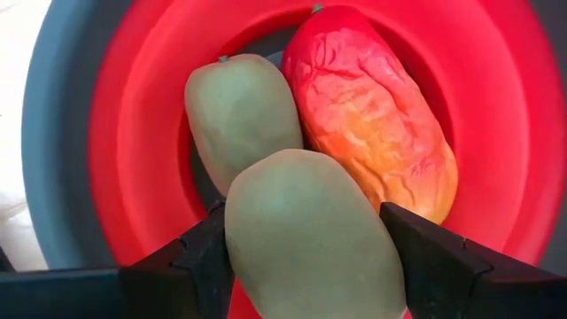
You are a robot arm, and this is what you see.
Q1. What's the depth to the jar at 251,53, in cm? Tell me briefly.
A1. The camera can't see the jar from here.

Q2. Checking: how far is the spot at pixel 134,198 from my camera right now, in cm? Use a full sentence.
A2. Along the camera's viewing axis, the spot at pixel 134,198 is 11.6 cm out.

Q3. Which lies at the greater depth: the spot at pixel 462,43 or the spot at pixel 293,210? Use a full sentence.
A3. Comparing the spot at pixel 293,210 and the spot at pixel 462,43, the more distant object is the spot at pixel 462,43.

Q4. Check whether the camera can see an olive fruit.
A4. Yes.

